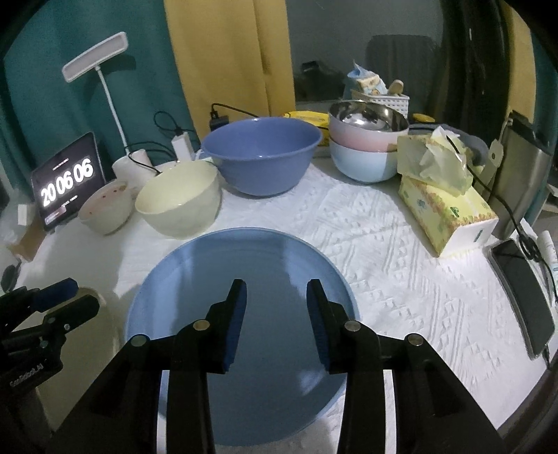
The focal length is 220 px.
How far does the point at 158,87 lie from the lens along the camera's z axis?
1.123ft

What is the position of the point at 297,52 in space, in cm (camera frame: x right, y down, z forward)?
(6.5, -54.4, 50.1)

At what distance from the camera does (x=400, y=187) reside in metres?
0.259

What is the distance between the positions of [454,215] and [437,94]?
109.5 centimetres

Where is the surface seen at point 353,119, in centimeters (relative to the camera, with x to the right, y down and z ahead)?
(11.7, -16.5, 28.3)

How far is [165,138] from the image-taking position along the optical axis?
1.383 ft

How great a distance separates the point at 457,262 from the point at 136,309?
340 mm

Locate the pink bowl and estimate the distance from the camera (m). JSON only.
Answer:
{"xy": [359, 138], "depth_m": 0.233}

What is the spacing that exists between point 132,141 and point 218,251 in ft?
1.284

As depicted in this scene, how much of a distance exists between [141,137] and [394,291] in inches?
21.53

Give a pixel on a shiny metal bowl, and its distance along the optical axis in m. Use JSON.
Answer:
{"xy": [369, 117], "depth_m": 0.276}

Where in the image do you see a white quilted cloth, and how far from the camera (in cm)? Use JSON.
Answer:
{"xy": [366, 244], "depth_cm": 22.3}

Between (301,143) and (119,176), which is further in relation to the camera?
(119,176)

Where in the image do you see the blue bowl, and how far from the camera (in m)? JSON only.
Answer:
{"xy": [261, 164], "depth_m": 0.231}

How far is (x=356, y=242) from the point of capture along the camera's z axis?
0.228 metres

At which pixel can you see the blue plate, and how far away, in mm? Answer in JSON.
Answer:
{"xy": [272, 331], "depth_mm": 164}

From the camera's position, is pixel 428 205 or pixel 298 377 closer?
pixel 298 377

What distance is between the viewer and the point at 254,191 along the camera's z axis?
11.19 inches

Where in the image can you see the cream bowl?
(178,203)

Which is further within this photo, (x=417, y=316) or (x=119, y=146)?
(x=119, y=146)

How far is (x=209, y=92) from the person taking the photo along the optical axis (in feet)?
1.153

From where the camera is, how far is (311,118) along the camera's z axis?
37.1 cm

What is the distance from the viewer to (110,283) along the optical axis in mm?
225
